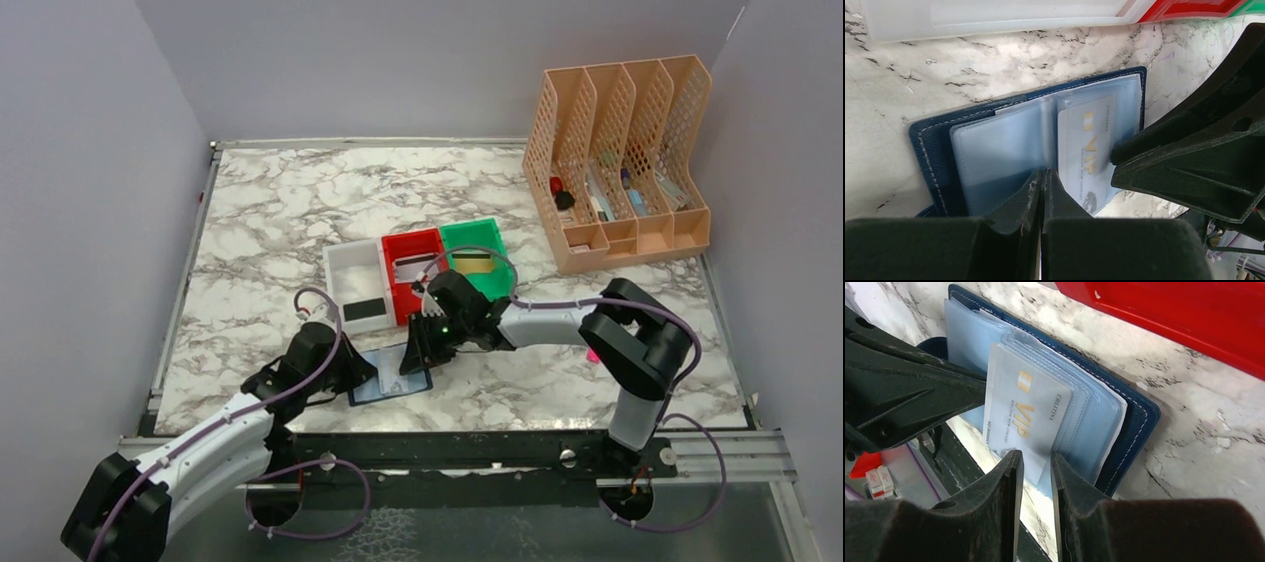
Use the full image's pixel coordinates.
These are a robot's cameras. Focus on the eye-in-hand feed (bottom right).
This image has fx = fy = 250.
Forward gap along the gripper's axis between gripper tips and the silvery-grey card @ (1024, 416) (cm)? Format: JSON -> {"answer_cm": 1.6}
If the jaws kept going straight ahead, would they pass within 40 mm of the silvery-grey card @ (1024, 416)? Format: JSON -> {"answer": true}
